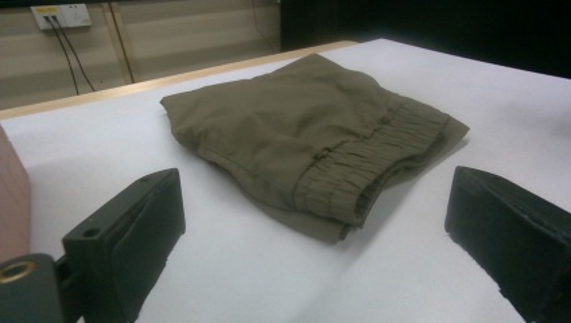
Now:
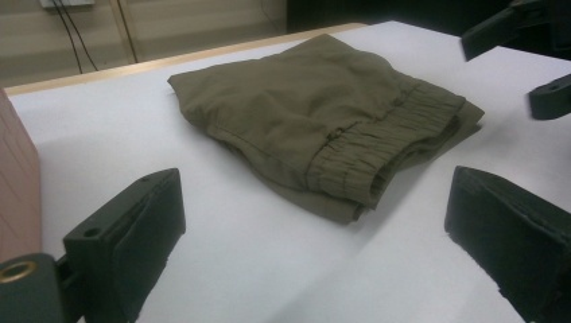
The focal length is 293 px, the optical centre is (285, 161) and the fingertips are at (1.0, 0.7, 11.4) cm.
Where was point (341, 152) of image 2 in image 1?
[327, 172]
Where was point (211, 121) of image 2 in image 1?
[201, 142]
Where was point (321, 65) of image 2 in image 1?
[310, 84]
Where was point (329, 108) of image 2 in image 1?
[317, 128]
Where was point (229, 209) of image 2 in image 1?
[218, 230]
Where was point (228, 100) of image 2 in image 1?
[217, 122]
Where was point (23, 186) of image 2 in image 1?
[12, 211]
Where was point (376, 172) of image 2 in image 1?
[360, 192]
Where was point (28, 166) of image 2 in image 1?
[18, 190]
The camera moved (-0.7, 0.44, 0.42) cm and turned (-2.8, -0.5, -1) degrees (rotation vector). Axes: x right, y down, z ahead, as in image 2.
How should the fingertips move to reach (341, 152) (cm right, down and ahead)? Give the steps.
In image 1: (327, 172)
Lens distortion: small
Corrected for the turn = (327, 172) rotated by (2.8, 0.5, 1) degrees = (330, 158)
Disparity in x = 330 - 341 = -11 px
Pixels from centre = 330 - 285 = 45 px
Depth = (focal length * move right - pixels from centre * move ahead) / disparity = (293 * (-0.7) - 45 * 0.42) / (-11) = (-205.1 - 18.9) / (-11) = -224 / (-11) = 20.4 cm
Right of the camera = (x - centre x) * depth / focal length = (341 - 285) * 20.4 / 293 = 3.9 cm
Down from the camera = (y - centre y) * depth / focal length = (152 - 161) * 20.4 / 293 = -0.6 cm
From the fingertips = (right, down, depth) - fingertips = (3.9, -0.6, 20.4) - (1.0, 0.7, 11.4) = (2.9, -1.3, 9.0) cm
Would the fingertips close on that exact spot? no
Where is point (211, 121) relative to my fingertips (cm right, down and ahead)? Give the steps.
In image 1: (201, 142)
Lens distortion: small
Corrected for the turn = (201, 142) rotated by (2.8, 0.5, 1) degrees = (204, 126)
Disparity in x = 204 - 211 = -7 px, too small to triangulate
Depth: about 25.1 cm
Right of the camera = (x - centre x) * depth / focal length = (211 - 285) * 25.1 / 293 = -6.3 cm
Down from the camera = (y - centre y) * depth / focal length = (121 - 161) * 25.1 / 293 = -3.4 cm
From the fingertips = (right, down, depth) - fingertips = (-6.3, -3.4, 25.1) - (1.0, 0.7, 11.4) = (-7.3, -4.1, 13.7) cm
Would the fingertips close on that exact spot? no
